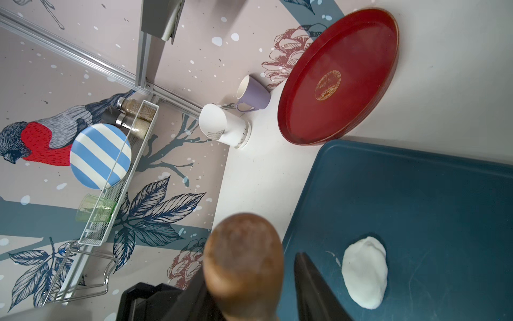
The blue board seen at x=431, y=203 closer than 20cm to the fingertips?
nope
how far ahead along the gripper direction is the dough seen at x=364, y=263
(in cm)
approx. 9.5cm
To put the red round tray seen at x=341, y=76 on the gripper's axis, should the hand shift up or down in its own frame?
up
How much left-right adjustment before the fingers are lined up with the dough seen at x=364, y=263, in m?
right: 0.141m
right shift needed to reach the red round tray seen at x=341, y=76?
yep
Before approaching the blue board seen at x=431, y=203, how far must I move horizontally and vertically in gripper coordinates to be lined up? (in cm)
right: 20.9cm, then down: 5.4cm
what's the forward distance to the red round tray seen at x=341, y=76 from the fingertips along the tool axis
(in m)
approx. 0.376m
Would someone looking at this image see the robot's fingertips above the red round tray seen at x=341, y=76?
nope
